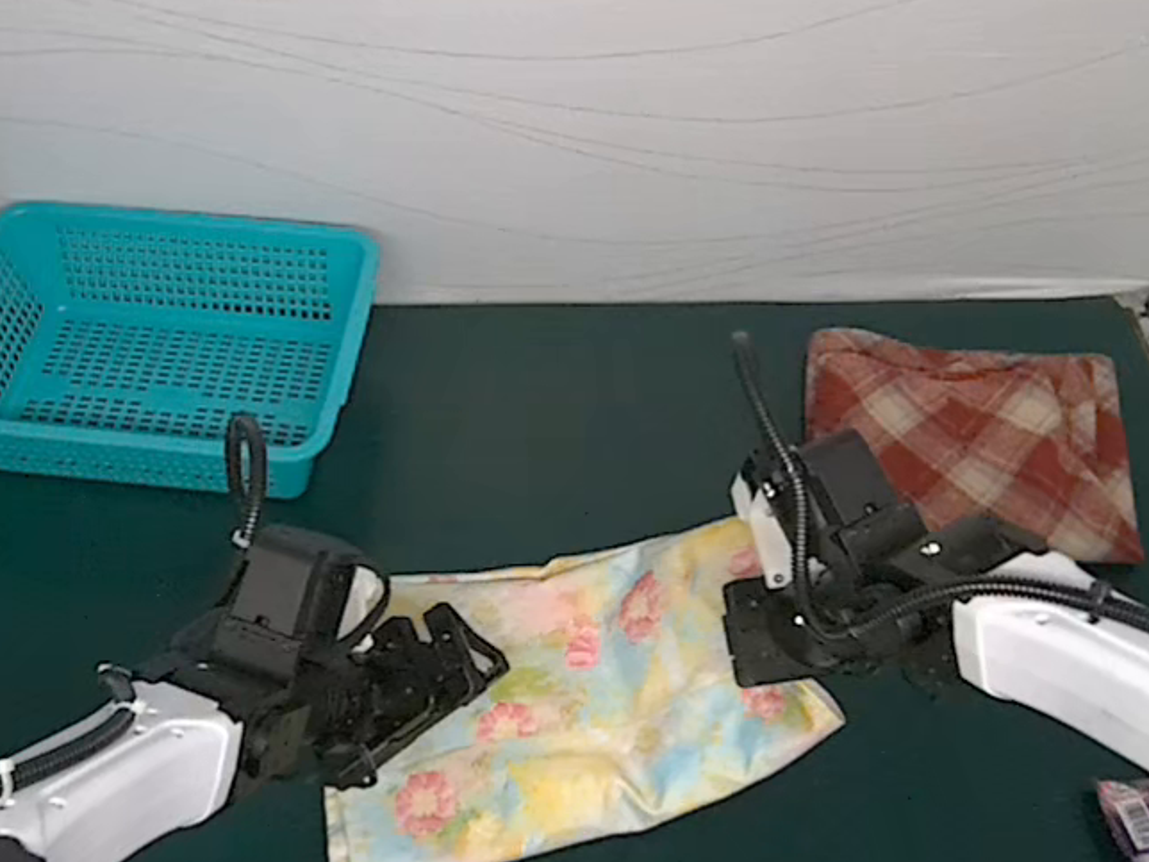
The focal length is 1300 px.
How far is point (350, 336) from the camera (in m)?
1.08
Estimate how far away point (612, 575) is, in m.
0.99
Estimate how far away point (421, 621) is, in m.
0.84
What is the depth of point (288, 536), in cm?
75.6
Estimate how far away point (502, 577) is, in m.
1.03
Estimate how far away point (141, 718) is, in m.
0.59
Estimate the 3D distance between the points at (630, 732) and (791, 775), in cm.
12.0
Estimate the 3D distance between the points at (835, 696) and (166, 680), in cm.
45.7
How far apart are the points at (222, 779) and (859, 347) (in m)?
0.75
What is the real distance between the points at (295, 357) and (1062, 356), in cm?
69.2
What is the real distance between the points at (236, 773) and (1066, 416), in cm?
79.6
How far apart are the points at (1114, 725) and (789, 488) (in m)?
0.21
